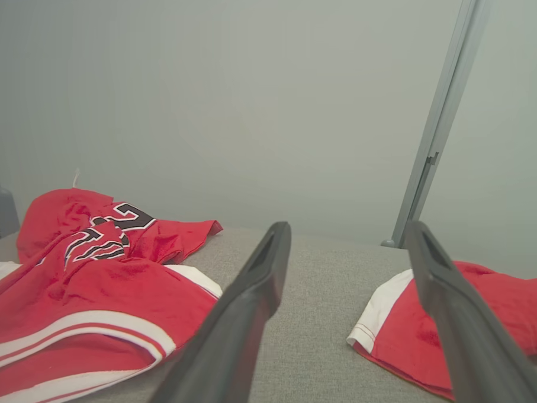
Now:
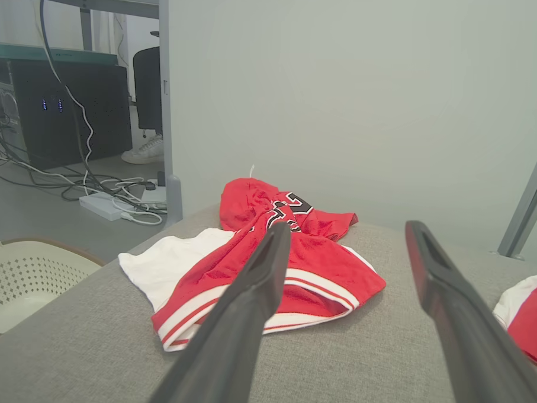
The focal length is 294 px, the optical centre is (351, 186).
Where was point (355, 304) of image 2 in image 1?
[169, 348]
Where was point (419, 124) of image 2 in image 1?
[301, 116]
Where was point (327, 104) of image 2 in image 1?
[193, 93]
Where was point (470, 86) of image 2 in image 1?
[350, 75]
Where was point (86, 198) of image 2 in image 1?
out of view
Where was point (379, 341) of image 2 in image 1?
hidden
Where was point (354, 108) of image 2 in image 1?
[226, 98]
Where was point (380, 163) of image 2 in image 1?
[263, 159]
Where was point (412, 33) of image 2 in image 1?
[284, 15]
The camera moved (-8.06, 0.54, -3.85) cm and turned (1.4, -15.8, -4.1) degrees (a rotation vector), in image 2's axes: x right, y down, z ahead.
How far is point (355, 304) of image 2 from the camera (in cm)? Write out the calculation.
Same point in image 1: (169, 348)
Lens distortion: small
With the camera's turn undone = (169, 348) rotated by (-1.4, 15.8, 4.1) degrees = (256, 328)
Disparity in x = 256 - 355 = -99 px
Pixels from centre = 256 - 351 = -95 px
Depth = (focal length * move right - pixels from centre * move ahead) / disparity = (294 * (-8.06) - (-95) * (-3.85)) / (-99) = (-2369.64 - 365.75) / (-99) = -2735.39 / (-99) = 27.6 cm
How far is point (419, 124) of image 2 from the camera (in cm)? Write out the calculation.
Same point in image 1: (301, 116)
Lens distortion: small
With the camera's turn undone = (301, 116) rotated by (-1.4, 15.8, 4.1) degrees = (387, 124)
Disparity in x = 387 - 419 = -32 px
Pixels from centre = 387 - 351 = 36 px
Depth = (focal length * move right - pixels from centre * move ahead) / disparity = (294 * (-8.06) - 36 * (-3.85)) / (-32) = (-2369.64 - (-138.6)) / (-32) = -2231.04 / (-32) = 69.7 cm
